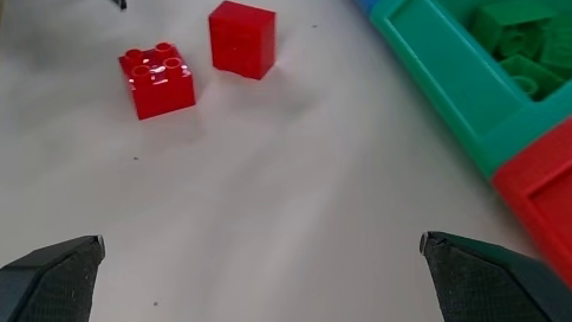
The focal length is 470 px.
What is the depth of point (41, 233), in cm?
20.9
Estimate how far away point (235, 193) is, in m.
0.219
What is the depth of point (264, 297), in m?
0.183
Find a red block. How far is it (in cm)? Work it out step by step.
Location: (242, 31)
Opposite edges: (240, 73), (242, 4)
Size in pixels = √((242 − 240)² + (73 − 4)²) = 69 px
True size ≈ 3.6 cm
Depth = focal length × true size ÷ size in pixels = 470 × 3.6 ÷ 69 = 24.5 cm
